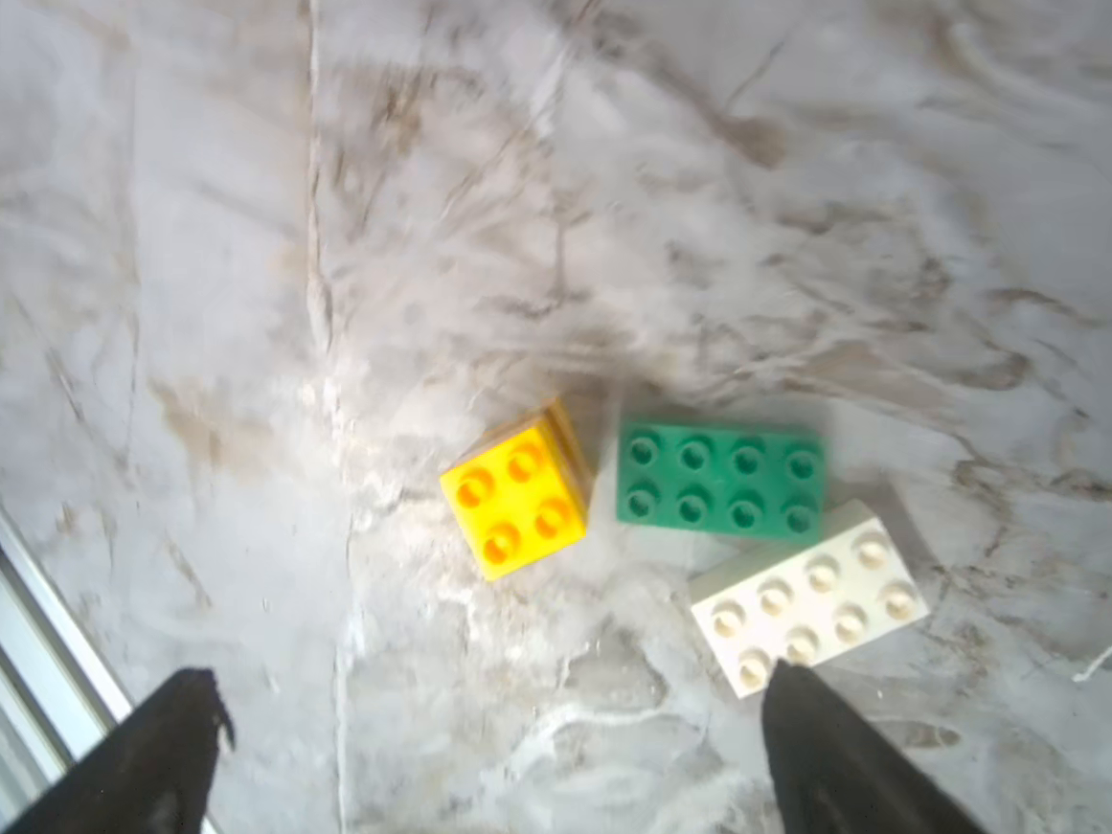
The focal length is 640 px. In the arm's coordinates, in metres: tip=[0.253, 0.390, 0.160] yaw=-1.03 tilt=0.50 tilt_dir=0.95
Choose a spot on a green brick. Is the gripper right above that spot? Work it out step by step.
Green brick: at (704, 478)
Spot straight below the gripper: (566, 525)
Offset right in the image ≈ 0.040 m
Offset up in the image ≈ 0.006 m
Image right, in the arm's axes = (cos(yaw), sin(yaw)) = (cos(-1.03), sin(-1.03)) = (0.515, -0.857)
Image up, in the arm's axes = (-sin(yaw), cos(yaw)) = (0.857, 0.515)
Move = offset right × image right + offset up × image up = 0.040 × (0.515, -0.857) + 0.006 × (0.857, 0.515) = (0.026, -0.031) m
New position = tip + move = (0.253, 0.390) + (0.026, -0.031) = (0.279, 0.359) m
Distance to move = √(0.026² + (-0.031)²) = 0.040 m
Lined up (within 0.02 m)? 0.040 ≥ 0.02, so no
